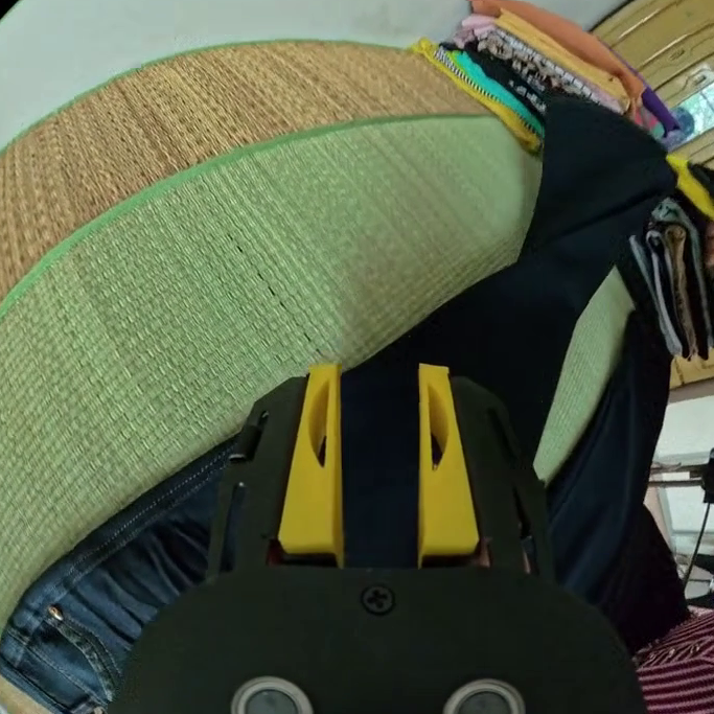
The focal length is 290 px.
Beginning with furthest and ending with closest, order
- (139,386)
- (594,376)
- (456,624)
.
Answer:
(594,376), (139,386), (456,624)

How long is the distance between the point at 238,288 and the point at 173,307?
56 mm

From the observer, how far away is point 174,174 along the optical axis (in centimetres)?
23.2

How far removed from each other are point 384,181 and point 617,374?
49.4 centimetres

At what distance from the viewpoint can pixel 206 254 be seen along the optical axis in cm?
22.7

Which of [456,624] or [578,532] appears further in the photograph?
[578,532]

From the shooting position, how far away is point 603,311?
1.457 ft

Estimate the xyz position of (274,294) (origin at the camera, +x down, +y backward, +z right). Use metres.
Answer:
(-0.053, -0.240, -0.069)

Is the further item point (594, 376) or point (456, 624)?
point (594, 376)

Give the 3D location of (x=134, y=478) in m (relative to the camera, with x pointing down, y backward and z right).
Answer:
(0.083, -0.168, -0.164)

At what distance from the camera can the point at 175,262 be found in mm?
216

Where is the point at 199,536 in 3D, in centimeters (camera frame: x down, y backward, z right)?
(12.4, -16.8, -11.5)

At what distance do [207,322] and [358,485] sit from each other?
0.174 meters

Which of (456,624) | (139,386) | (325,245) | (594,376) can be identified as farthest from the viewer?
(594,376)

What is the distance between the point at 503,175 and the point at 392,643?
0.607 metres

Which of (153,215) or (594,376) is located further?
(594,376)

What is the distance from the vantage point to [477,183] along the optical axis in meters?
0.392

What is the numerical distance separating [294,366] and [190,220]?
0.541 feet

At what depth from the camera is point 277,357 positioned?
22.8cm

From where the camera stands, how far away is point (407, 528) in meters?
0.220

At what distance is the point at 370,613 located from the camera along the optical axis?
4.1 cm

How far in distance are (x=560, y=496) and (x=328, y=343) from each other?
332mm

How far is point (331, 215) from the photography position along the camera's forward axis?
278mm
